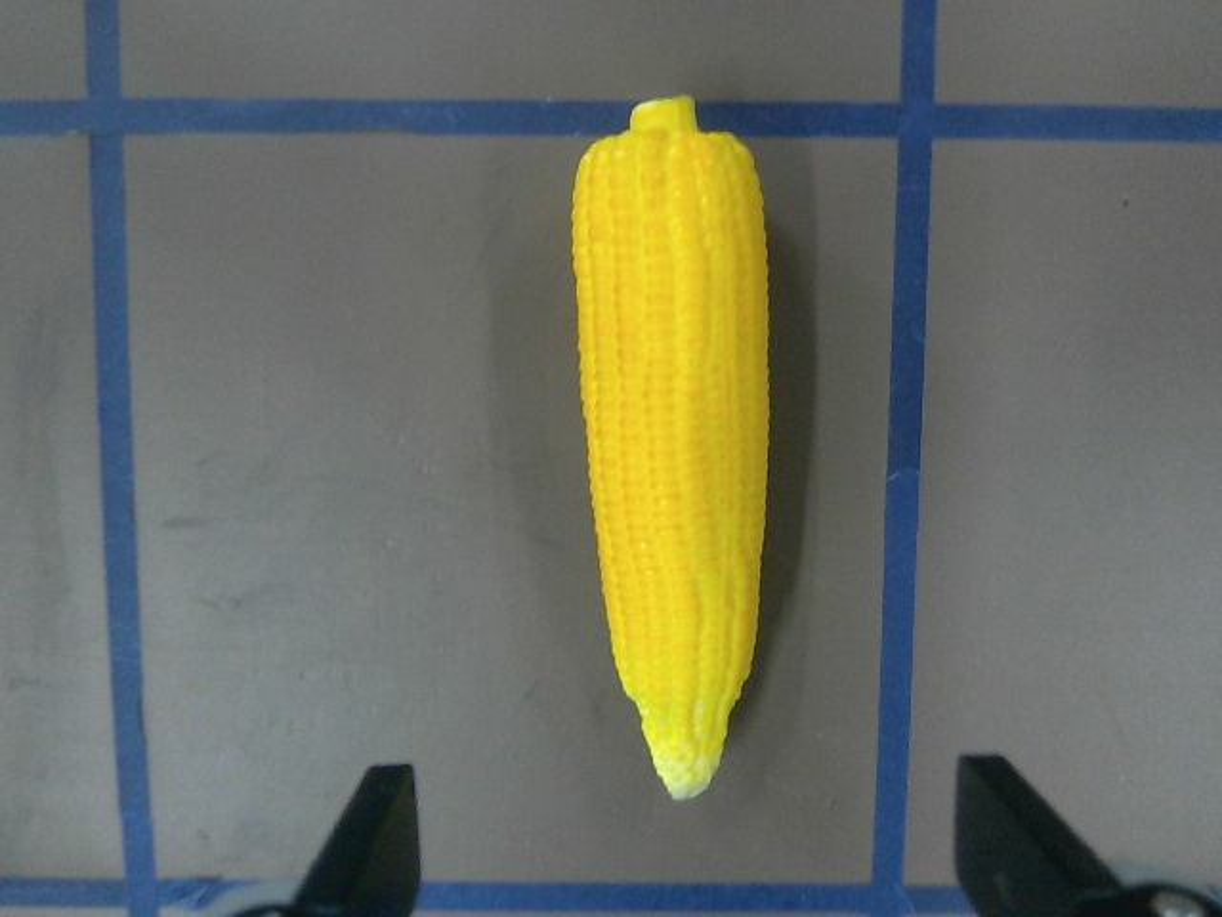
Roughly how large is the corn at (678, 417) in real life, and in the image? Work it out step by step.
True size ≈ 18.5 cm
Edges: (661, 100), (699, 791)
Size in pixels = sqrt((699 - 661)^2 + (791 - 100)^2) = 692 px
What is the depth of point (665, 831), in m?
0.28
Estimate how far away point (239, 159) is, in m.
0.25
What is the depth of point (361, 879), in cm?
11.5
